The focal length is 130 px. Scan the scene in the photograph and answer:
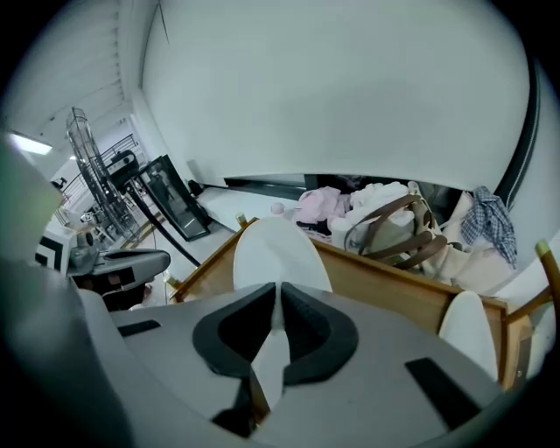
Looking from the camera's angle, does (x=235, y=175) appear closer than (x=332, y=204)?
No

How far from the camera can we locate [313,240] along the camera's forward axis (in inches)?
10.18

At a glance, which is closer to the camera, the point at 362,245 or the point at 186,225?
the point at 362,245

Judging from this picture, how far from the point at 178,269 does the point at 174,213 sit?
70.6 centimetres

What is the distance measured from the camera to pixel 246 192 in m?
1.204

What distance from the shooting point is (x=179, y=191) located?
129.2 cm

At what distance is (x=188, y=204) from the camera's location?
4.638 ft

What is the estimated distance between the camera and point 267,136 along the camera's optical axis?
57.6cm

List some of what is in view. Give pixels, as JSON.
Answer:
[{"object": "white slipper", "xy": [276, 249]}]

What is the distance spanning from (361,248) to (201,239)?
1750 mm

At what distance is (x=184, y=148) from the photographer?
1.123 m

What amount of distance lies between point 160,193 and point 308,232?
65.54 inches

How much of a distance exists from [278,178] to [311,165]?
52.1 centimetres

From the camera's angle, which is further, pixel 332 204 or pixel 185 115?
pixel 185 115

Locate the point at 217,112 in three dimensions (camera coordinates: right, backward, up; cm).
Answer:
(-36.7, -59.7, 63.1)

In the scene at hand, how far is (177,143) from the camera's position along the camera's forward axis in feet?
3.749

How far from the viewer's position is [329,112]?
375mm

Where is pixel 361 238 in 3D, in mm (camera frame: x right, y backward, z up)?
(290, -426, -63)
